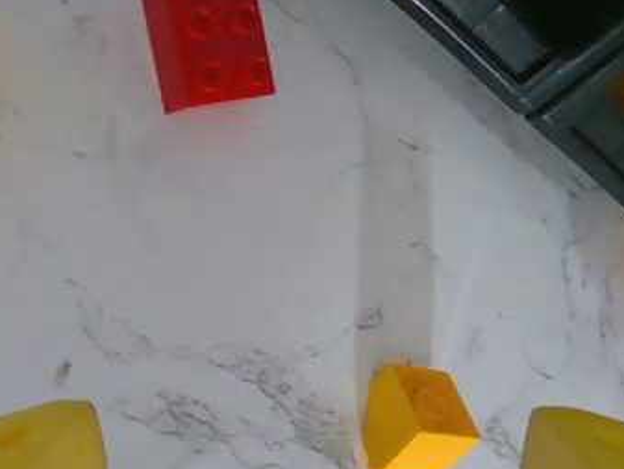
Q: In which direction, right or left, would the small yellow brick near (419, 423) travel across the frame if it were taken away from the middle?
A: Right.
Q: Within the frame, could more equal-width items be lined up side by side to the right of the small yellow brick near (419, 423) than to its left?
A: No.
